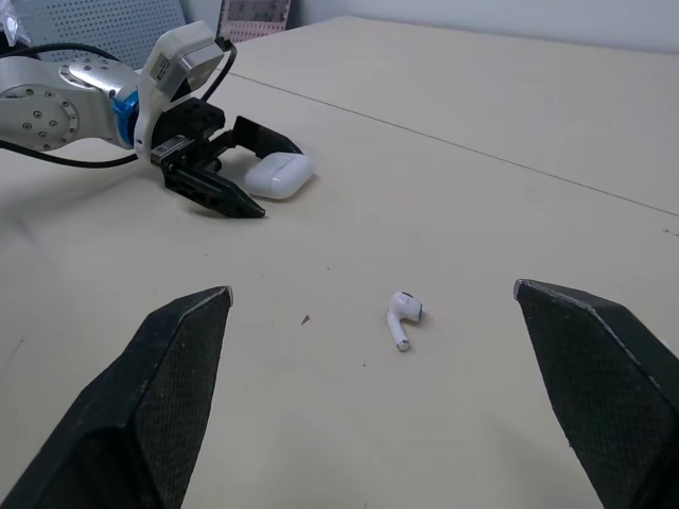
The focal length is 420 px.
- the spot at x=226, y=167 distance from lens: 14.3 inches
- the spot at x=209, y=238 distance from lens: 11.0 inches
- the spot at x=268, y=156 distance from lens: 13.1 inches
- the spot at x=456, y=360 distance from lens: 7.5 inches
